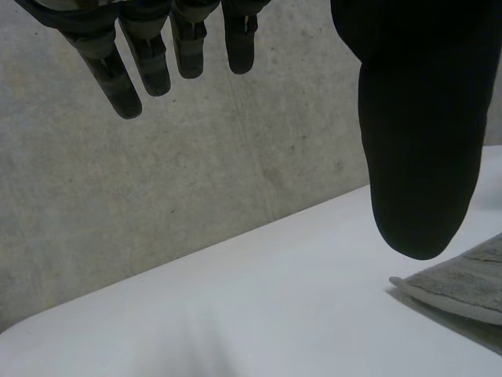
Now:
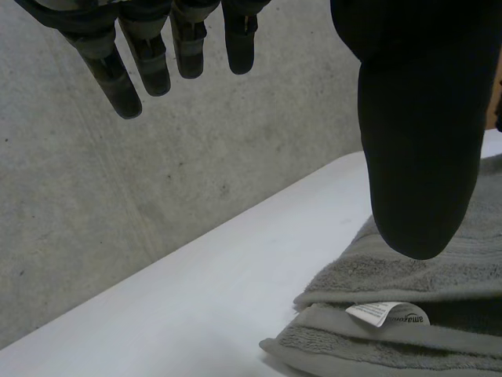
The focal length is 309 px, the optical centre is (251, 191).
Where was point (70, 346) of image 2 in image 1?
[213, 275]
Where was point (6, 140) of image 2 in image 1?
[174, 100]
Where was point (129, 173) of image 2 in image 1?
[261, 140]
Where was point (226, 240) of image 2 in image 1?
[341, 212]
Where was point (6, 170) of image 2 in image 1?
[171, 125]
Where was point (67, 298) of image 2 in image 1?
[201, 239]
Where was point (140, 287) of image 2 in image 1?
[263, 240]
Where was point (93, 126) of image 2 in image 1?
[237, 94]
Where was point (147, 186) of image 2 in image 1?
[273, 154]
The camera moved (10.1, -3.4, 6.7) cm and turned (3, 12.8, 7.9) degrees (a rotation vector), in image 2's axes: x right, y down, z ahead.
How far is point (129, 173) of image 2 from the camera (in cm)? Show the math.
In image 1: (261, 140)
Lens distortion: small
Corrected for the turn = (261, 140) rotated by (-3, -12.8, -7.9) degrees = (185, 160)
Parallax in x = 185 − 129 = 56 px
Pixels from centre = 185 − 251 = -66 px
Depth = (focal length × move right − pixels from centre × move ahead) ÷ parallax = (309 × 10.1 − (-66) × 6.7) ÷ 56 = (3120.9 − (-442.2)) ÷ 56 = 3563.1 ÷ 56 = 63.6 cm
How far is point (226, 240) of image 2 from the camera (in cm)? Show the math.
In image 1: (341, 212)
Lens distortion: small
Corrected for the turn = (341, 212) rotated by (-3, -12.8, -7.9) degrees = (273, 220)
Parallax in x = 273 − 226 = 47 px
Pixels from centre = 273 − 251 = 22 px
Depth = (focal length × move right − pixels from centre × move ahead) ÷ parallax = (309 × 10.1 − 22 × 6.7) ÷ 47 = (3120.9 − 147.4) ÷ 47 = 2973.5 ÷ 47 = 63.3 cm
